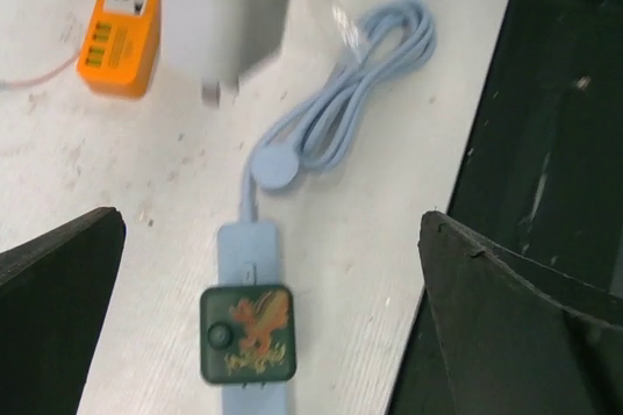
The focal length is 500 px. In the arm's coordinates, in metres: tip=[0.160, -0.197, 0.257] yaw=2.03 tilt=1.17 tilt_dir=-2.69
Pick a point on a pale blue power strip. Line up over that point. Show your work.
Pale blue power strip: pixel (305, 144)
Going straight down, the gripper lands at: (272, 271)
Gap right in the image ~ 0.024 m
Gap up in the image ~ 0.095 m
Image right, in the arm's axes = (cos(yaw), sin(yaw)) = (cos(2.03), sin(2.03)) = (-0.443, 0.896)
Image up, in the arm's axes = (-sin(yaw), cos(yaw)) = (-0.896, -0.443)
Move = gap right * image right + gap up * image up = 0.024 * (-0.443, 0.896) + 0.095 * (-0.896, -0.443) = (-0.096, -0.021) m
Goal = tip + move = (0.160, -0.197) + (-0.096, -0.021) = (0.064, -0.218) m
Distance to move = sqrt((-0.096)**2 + (-0.021)**2) = 0.098 m
Lined up before the move (within 0.02 m)? 0.098 >= 0.02, so no
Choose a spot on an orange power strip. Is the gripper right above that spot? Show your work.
Orange power strip: pixel (116, 62)
Going straight down, the gripper lands at: (272, 271)
Gap right in the image ~ -0.125 m
Gap up in the image ~ 0.159 m
Image right, in the arm's axes = (cos(yaw), sin(yaw)) = (cos(2.03), sin(2.03)) = (-0.443, 0.896)
Image up, in the arm's axes = (-sin(yaw), cos(yaw)) = (-0.896, -0.443)
Move = gap right * image right + gap up * image up = -0.125 * (-0.443, 0.896) + 0.159 * (-0.896, -0.443) = (-0.087, -0.182) m
Goal = tip + move = (0.160, -0.197) + (-0.087, -0.182) = (0.073, -0.379) m
Distance to move = sqrt((-0.087)**2 + (-0.182)**2) = 0.202 m
Lined up (within 0.02 m)? 0.202 >= 0.02, so no
